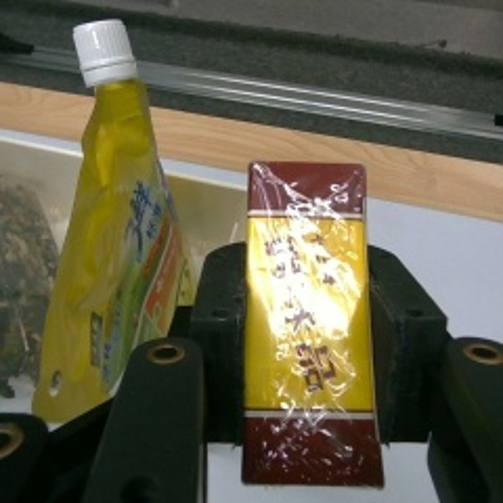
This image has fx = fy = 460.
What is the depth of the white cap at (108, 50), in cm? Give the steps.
Real size ≈ 1.9 cm
Edges: (78, 57), (129, 46)
Size in the image = √((129 − 78)² + (57 − 46)²) = 52 px
Depth = focal length × real size ÷ size in the image = 460 × 1.9 ÷ 52 = 16.8 cm
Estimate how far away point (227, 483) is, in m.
0.291
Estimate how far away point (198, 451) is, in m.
0.053
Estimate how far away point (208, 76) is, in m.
1.255
